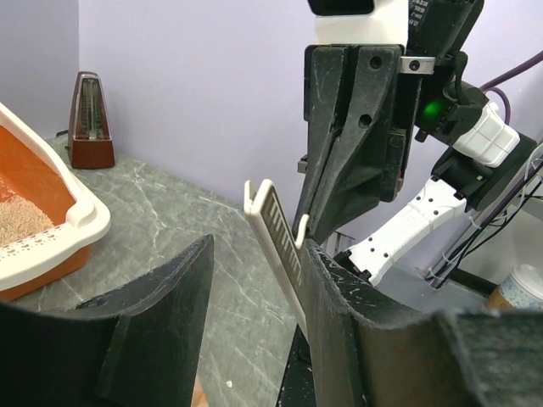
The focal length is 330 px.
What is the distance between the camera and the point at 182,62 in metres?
0.74

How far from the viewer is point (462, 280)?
0.83 meters

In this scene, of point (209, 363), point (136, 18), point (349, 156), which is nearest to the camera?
point (349, 156)

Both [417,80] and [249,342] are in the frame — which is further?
[249,342]

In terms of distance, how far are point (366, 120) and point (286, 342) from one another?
18.12 inches

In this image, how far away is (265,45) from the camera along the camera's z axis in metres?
0.68

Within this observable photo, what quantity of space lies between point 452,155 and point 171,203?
0.57m

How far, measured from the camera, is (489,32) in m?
0.57

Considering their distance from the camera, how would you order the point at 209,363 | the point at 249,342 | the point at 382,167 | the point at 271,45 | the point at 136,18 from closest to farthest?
the point at 382,167, the point at 209,363, the point at 249,342, the point at 271,45, the point at 136,18

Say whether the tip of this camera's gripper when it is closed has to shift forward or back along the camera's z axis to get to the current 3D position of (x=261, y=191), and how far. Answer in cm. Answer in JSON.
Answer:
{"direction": "back", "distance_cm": 2.2}

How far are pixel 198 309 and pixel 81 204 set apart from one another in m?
0.45

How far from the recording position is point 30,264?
40.8 cm

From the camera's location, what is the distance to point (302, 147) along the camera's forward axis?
2.513 feet

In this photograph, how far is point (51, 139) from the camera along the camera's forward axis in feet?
2.71

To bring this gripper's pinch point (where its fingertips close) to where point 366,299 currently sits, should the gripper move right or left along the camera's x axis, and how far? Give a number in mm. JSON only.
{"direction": "right", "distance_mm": 29}

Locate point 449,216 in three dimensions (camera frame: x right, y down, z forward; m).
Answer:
(0.276, 0.017, 0.509)

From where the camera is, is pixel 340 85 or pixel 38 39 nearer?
pixel 340 85

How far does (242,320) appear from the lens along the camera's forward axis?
568mm

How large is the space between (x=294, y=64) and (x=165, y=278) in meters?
0.67

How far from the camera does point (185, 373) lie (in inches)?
4.03

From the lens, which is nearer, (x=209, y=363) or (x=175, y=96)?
(x=209, y=363)

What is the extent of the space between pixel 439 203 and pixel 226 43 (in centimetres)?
52.6

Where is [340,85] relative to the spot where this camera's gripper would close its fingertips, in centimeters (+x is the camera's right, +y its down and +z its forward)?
(4.8, -9.0, 5.0)

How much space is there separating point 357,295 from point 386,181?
6.25 inches

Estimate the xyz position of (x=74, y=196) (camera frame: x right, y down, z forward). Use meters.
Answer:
(-0.298, -0.014, 0.501)

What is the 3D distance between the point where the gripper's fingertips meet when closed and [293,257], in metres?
0.02

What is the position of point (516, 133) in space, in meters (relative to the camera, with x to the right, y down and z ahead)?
(0.328, -0.096, 0.438)
